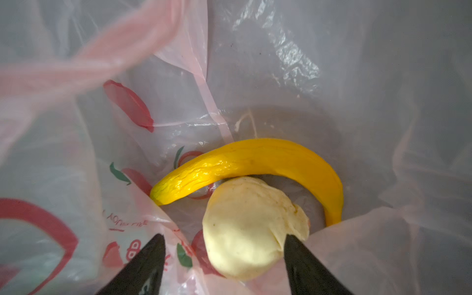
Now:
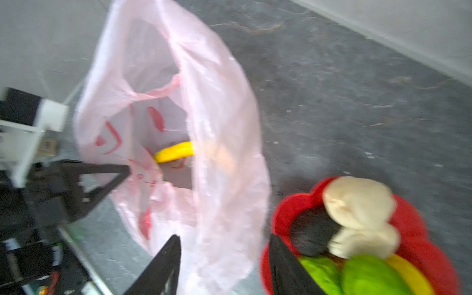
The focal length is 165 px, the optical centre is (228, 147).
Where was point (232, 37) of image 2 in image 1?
out of view
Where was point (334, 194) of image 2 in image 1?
out of view
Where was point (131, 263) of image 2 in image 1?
out of view
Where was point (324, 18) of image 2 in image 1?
out of view
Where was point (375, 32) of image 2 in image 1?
out of view
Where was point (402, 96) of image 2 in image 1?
out of view
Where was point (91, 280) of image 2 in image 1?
out of view
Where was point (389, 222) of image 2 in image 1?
out of view
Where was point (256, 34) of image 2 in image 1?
out of view
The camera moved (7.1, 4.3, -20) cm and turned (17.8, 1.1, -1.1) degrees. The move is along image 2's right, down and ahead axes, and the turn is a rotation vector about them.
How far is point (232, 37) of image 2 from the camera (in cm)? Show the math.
In image 1: out of view, so can't triangulate
Estimated depth: about 40.2 cm
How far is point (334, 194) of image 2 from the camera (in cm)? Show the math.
In image 1: out of view, so can't triangulate
Estimated depth: about 23.5 cm
